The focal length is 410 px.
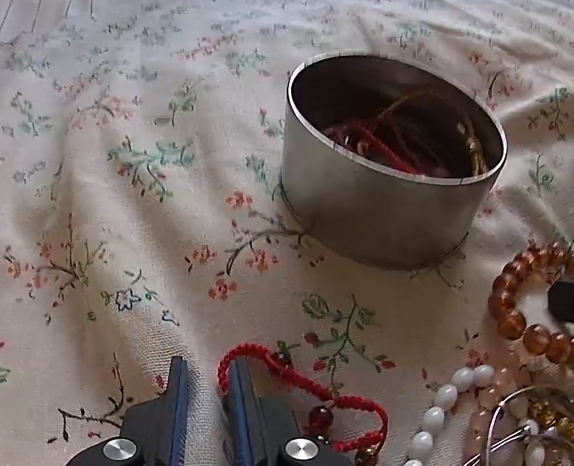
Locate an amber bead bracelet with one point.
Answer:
(531, 299)

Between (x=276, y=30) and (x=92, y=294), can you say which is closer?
(x=92, y=294)

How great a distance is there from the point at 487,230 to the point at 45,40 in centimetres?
45.4

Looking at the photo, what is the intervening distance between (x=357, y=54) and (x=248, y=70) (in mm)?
89

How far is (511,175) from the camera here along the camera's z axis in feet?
0.658

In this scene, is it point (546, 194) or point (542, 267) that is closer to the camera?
point (542, 267)

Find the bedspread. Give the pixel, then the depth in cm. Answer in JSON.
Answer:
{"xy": [4, 232], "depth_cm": 18.6}

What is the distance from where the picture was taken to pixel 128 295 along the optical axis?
5.58 inches

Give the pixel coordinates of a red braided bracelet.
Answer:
(298, 386)

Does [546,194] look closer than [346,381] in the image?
No

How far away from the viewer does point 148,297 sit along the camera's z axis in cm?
14.5

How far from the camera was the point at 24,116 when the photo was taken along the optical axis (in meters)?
0.258

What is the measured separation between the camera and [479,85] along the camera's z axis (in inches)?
9.75

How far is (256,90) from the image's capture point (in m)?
0.241

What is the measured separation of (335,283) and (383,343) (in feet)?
0.098

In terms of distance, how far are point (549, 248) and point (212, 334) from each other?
0.159 meters

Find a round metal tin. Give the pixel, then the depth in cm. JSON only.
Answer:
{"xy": [389, 193], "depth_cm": 14.2}

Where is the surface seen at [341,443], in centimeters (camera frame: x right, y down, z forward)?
(1.9, 6.4, 11.5)

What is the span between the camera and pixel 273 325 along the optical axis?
0.144m

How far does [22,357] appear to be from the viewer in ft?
0.464

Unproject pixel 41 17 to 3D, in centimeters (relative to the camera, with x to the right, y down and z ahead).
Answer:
(-32.1, -31.5, 44.2)
